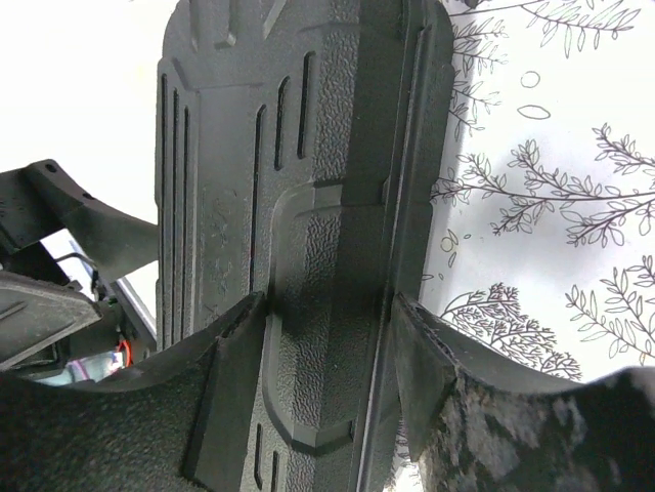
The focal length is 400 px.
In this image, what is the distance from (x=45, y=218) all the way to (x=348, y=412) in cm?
26.3

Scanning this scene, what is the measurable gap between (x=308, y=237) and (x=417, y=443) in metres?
0.065

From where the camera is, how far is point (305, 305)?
0.131 metres

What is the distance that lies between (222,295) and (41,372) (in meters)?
0.366

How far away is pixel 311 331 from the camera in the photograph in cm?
13.3

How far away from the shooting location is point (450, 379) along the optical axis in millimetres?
72

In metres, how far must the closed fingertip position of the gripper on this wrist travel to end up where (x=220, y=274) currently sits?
0.051

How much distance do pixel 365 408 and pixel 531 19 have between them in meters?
0.150

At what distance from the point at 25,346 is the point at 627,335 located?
0.265 meters

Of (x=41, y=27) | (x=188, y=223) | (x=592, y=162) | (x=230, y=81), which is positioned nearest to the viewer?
(x=592, y=162)

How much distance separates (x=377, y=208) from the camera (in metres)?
0.129

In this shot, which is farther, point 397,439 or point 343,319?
point 397,439

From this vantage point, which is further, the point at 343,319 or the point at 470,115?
the point at 470,115

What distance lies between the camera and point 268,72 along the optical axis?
0.131 meters

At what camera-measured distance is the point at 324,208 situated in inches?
4.86

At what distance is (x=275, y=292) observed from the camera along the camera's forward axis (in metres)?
0.141

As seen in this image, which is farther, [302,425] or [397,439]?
[397,439]

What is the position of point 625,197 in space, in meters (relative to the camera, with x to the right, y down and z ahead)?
(0.090, -0.016, 0.121)

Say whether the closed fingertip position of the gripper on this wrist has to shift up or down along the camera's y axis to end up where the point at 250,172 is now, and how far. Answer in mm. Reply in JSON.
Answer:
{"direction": "up", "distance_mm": 47}

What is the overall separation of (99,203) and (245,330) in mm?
242

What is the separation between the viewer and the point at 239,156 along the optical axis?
0.149 metres

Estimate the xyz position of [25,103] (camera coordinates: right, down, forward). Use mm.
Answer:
(-440, -212, 568)

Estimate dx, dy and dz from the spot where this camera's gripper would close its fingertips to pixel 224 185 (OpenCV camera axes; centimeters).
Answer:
(-4.2, -4.5, 1.0)

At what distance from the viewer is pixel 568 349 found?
0.136 meters

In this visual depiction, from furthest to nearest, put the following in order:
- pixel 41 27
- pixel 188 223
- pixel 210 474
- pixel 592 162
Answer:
pixel 41 27, pixel 188 223, pixel 592 162, pixel 210 474

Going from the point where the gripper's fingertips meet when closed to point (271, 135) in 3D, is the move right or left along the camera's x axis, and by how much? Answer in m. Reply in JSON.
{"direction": "left", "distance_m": 0.019}

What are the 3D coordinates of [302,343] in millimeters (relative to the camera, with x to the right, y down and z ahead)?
(-10, 31, 135)
